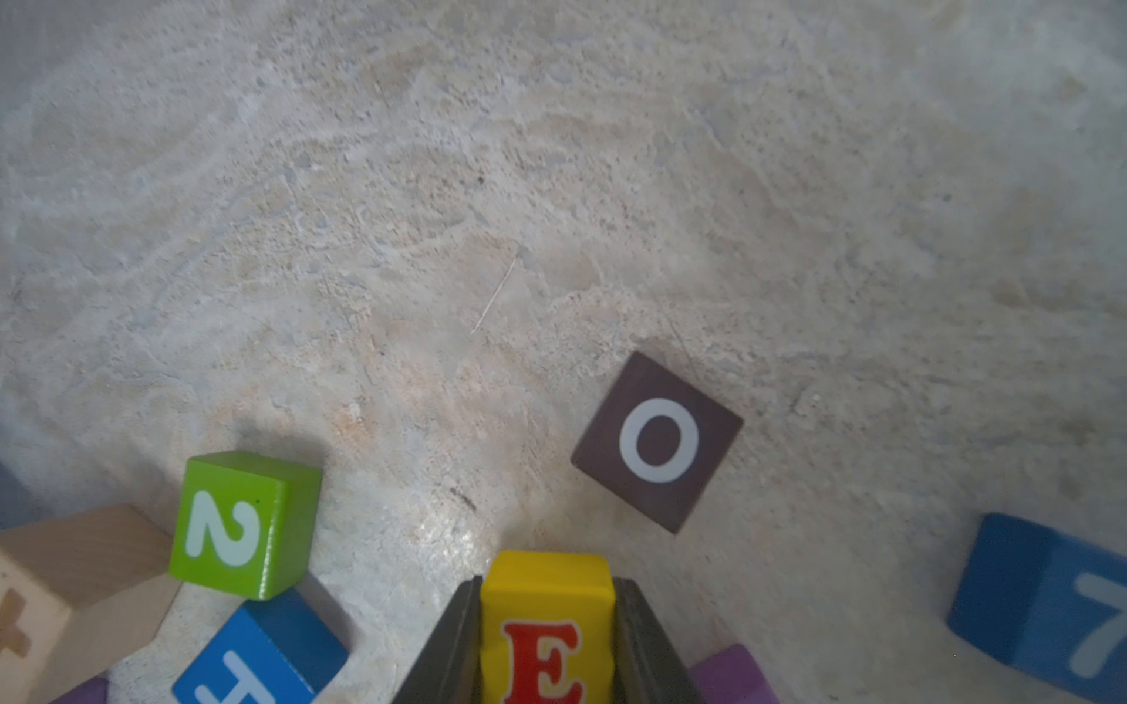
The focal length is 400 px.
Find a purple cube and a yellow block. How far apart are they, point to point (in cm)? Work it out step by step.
Purple cube: at (729, 680), depth ~ 9.5 cm
Yellow block: at (546, 592), depth ~ 8.1 cm
Offset in the image plane ~ 5.2 cm
Depth offset = 9.5 - 8.1 = 1.4 cm
Distance = sqrt(offset in the image plane**2 + depth offset**2) = sqrt(5.2**2 + 1.4**2) = 5.4 cm
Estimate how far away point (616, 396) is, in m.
0.10
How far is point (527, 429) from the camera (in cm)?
11.2
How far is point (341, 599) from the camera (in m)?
0.12
